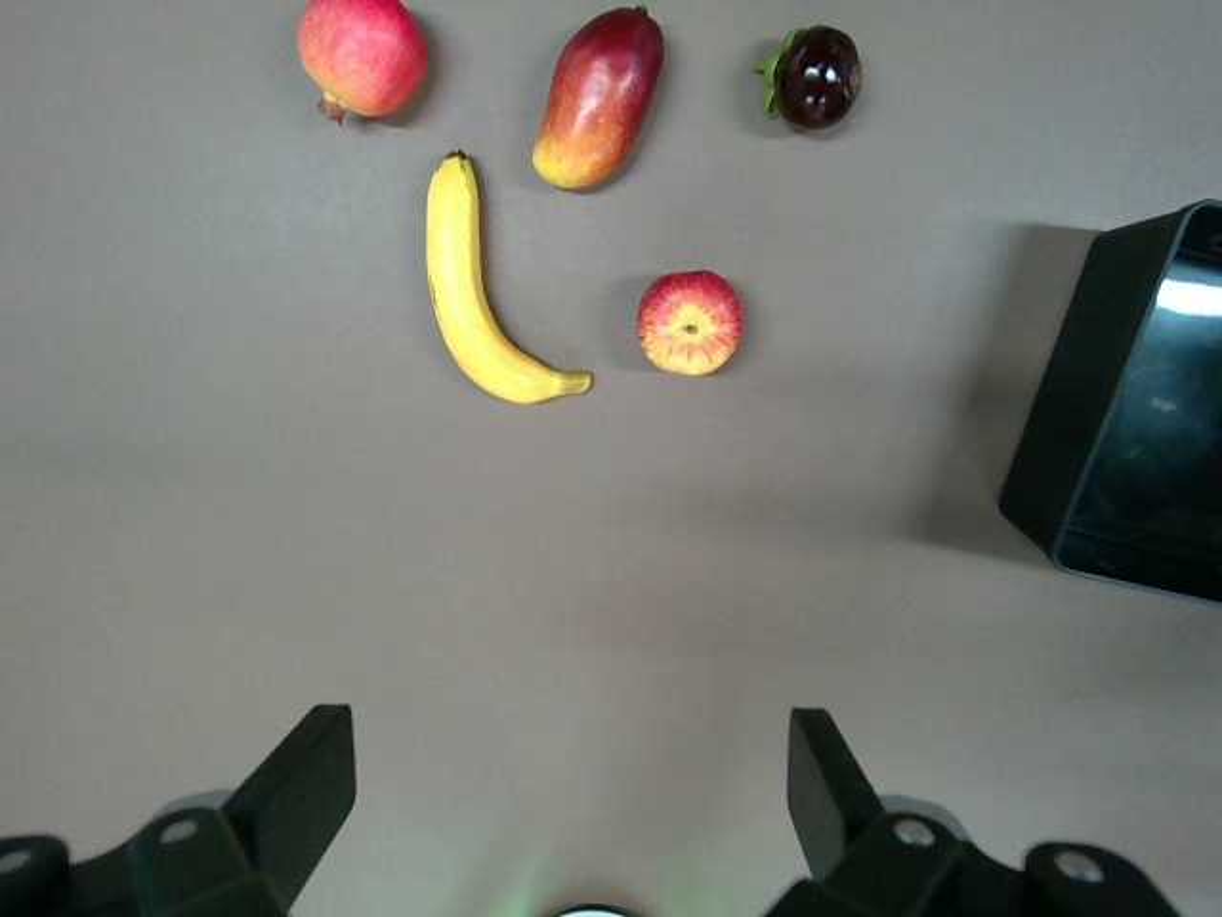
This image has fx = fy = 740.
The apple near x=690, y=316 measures 7 centimetres across.
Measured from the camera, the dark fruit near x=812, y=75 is 47 centimetres away.
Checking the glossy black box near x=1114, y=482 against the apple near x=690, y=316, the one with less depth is the apple.
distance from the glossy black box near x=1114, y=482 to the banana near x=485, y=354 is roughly 50 centimetres
